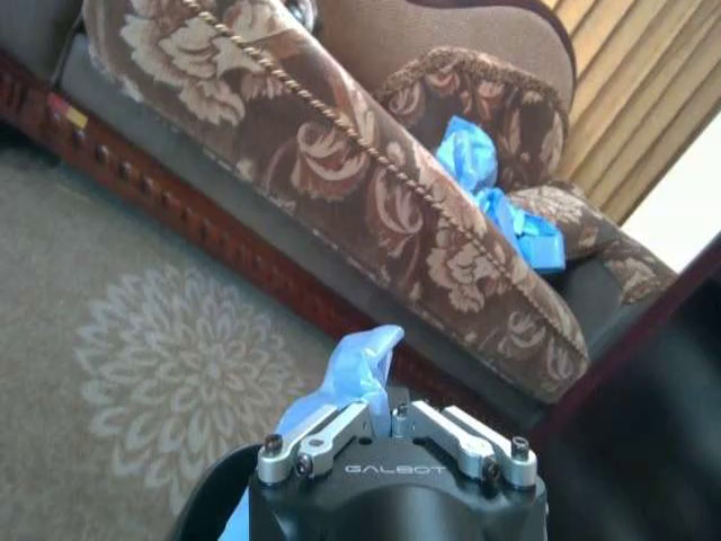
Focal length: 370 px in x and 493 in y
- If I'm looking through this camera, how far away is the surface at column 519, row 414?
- Roughly 3.9 ft from the viewpoint.
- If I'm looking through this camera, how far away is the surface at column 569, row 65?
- Roughly 6.1 ft from the viewpoint.
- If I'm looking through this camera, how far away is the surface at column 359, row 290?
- Roughly 2.9 ft from the viewpoint.
